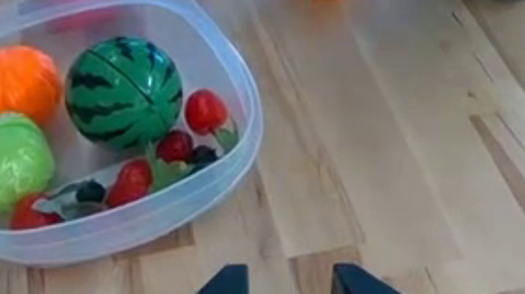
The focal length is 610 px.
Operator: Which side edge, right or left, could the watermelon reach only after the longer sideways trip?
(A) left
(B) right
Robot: (B) right
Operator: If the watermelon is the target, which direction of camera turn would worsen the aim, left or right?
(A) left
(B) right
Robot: (B) right
